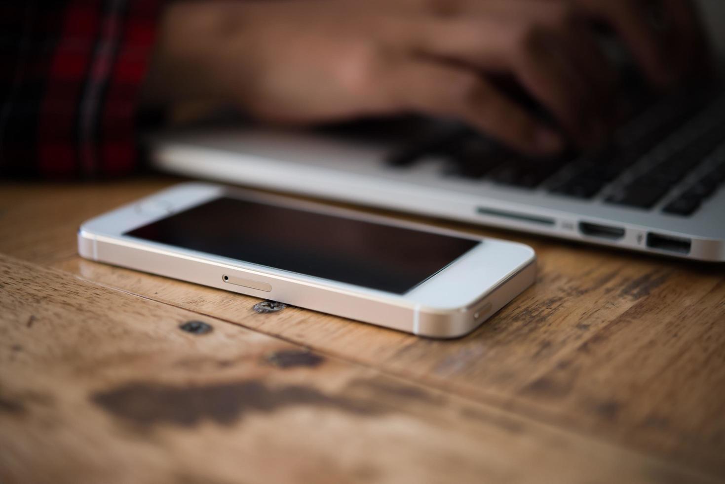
Input: what is distance of the smartphone screen to the camera
Output: The camera is 10.9 inches from the smartphone screen.
Input: what is distance of the white smartphone to the camera
Output: The camera is 10.5 inches from the white smartphone.
Input: what is distance of the spot at pixel (x=261, y=111) to the camera
Output: The camera is 15.4 inches from the spot at pixel (x=261, y=111).
Input: what is distance of the spot at pixel (x=719, y=212) to the camera
Output: The camera is 11.2 inches from the spot at pixel (x=719, y=212).
